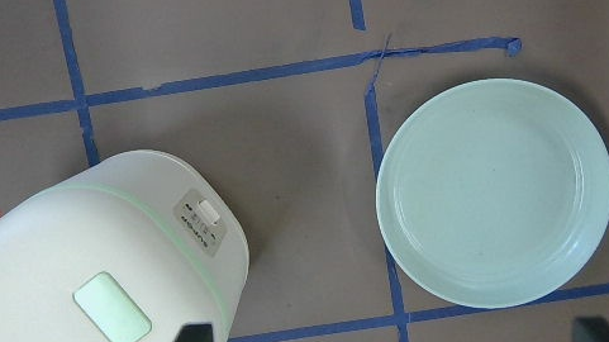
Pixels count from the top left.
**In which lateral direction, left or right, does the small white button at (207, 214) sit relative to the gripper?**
Left

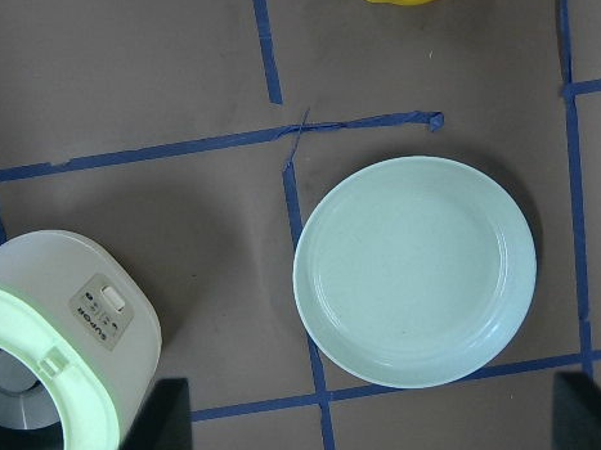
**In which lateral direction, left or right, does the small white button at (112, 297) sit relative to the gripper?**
Left

